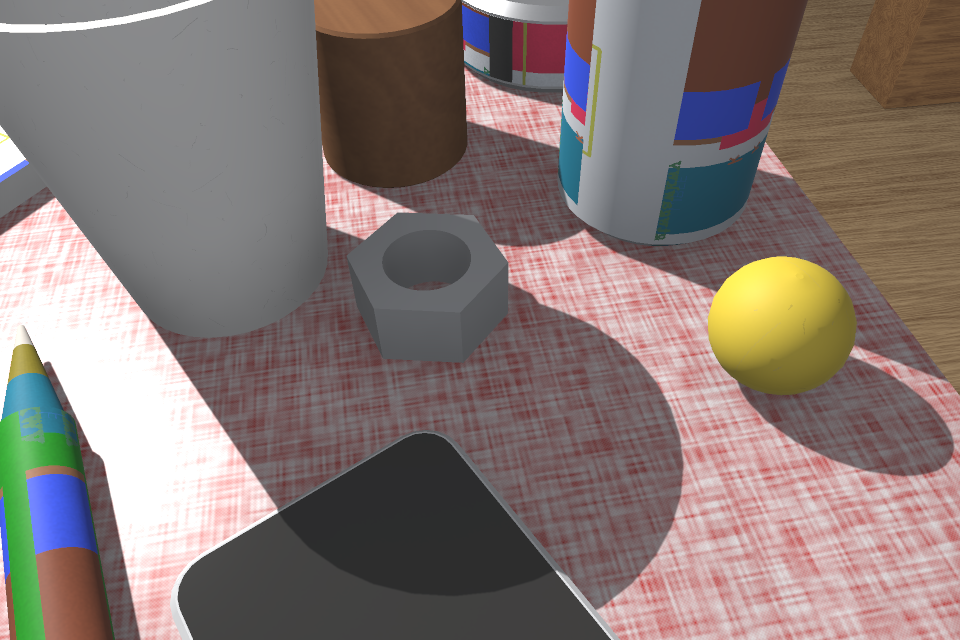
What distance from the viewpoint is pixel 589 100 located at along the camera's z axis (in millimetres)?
206

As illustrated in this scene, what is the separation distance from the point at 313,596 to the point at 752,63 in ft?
0.528

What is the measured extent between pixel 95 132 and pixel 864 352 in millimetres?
196

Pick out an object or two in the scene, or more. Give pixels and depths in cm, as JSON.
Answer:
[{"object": "cylinder", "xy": [391, 89], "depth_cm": 23.0}, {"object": "ball", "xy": [782, 325], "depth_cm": 17.2}]

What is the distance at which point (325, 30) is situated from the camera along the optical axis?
0.724 ft

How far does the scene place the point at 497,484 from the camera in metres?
0.180

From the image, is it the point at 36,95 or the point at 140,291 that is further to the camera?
the point at 140,291

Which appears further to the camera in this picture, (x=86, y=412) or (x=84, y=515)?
(x=86, y=412)

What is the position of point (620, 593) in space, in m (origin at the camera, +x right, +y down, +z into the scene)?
(0.030, 0.059, 0.161)

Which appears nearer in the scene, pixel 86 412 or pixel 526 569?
pixel 526 569

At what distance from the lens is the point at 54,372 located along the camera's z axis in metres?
0.206

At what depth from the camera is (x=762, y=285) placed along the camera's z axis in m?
0.177

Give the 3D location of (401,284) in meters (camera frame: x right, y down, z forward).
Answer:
(-0.023, -0.010, 0.222)

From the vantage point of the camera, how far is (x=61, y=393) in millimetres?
201

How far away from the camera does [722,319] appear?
0.183 meters

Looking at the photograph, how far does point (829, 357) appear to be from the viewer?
0.570 ft

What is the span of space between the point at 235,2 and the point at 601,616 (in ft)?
0.473

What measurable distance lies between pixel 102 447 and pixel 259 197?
0.075 metres
